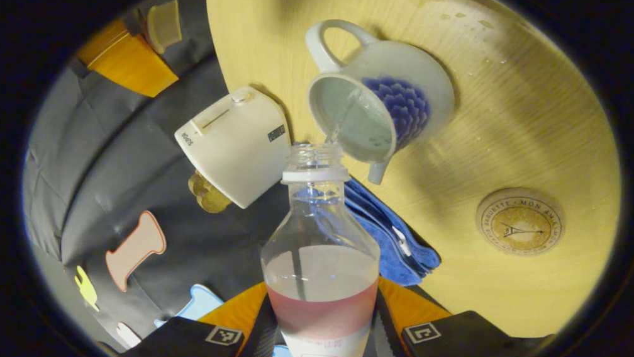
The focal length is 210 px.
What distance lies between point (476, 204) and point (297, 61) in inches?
11.22

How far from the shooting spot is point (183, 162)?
1.230ft

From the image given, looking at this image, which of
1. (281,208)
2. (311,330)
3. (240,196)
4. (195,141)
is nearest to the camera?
(311,330)

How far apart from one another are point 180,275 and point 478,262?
59.7 centimetres

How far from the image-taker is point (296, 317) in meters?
0.079

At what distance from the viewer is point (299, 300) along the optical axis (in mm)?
78

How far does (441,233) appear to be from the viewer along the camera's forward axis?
242 mm

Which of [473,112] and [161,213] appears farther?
[161,213]

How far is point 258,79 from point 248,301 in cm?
36.3

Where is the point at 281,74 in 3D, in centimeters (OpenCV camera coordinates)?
(-5.3, -17.8, 26.2)

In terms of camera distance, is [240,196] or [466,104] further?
[240,196]

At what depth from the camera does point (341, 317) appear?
0.076 metres

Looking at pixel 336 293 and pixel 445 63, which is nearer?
pixel 336 293

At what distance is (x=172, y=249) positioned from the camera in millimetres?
349

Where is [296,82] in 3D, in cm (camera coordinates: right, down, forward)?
(-2.9, -15.6, 25.5)

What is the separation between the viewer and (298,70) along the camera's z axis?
0.763 feet

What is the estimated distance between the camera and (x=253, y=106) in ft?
0.938

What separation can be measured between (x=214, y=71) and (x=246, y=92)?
0.260m

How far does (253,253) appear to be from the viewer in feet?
1.263

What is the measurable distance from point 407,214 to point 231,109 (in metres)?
0.322

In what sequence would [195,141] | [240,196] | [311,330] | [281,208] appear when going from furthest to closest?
[281,208], [240,196], [195,141], [311,330]

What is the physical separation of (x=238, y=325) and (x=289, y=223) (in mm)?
66

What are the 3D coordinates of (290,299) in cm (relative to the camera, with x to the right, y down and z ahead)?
(-1.3, 6.5, 8.0)
